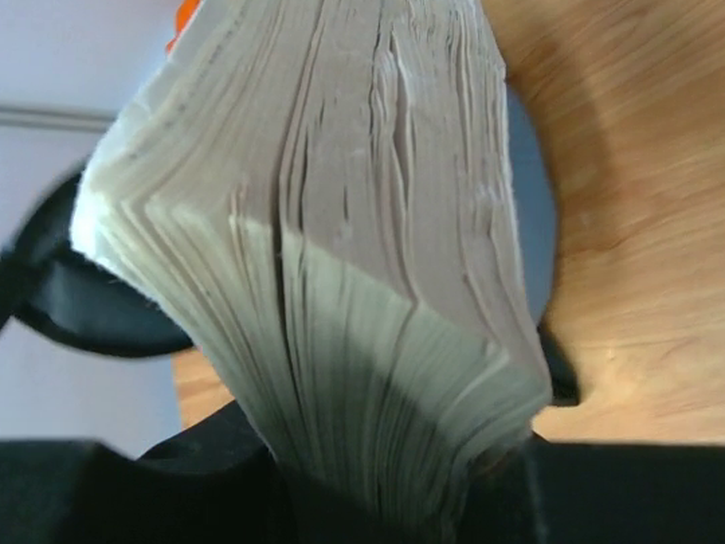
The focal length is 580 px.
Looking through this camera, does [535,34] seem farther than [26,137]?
No

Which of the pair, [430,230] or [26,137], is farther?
[26,137]

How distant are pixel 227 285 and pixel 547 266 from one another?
305 mm

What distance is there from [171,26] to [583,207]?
681mm

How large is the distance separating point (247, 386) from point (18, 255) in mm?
313

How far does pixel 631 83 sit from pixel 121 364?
0.831m

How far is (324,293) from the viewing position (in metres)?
0.065

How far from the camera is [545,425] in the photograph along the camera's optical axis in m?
0.371

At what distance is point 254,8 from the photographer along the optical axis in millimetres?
91

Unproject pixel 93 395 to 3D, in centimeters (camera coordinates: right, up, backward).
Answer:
(-39.6, -18.2, -87.9)

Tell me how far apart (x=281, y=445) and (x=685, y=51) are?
30.9 centimetres

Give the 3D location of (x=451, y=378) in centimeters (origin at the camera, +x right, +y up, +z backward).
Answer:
(1.0, -1.2, -6.7)

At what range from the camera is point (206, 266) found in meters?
0.066

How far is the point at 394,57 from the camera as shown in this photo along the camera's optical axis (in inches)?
3.53

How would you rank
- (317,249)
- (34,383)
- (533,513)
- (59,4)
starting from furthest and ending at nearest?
(34,383) > (59,4) > (317,249) > (533,513)

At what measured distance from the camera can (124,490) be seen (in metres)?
0.033

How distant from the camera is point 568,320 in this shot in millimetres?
352

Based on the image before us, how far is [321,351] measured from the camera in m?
0.068

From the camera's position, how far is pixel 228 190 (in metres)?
0.066

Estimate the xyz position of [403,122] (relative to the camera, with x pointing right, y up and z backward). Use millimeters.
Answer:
(6, 21, -81)

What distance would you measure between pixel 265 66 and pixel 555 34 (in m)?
0.318

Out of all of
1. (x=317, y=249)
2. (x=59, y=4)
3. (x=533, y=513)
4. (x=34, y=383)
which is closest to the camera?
(x=533, y=513)

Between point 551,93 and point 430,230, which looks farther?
point 551,93
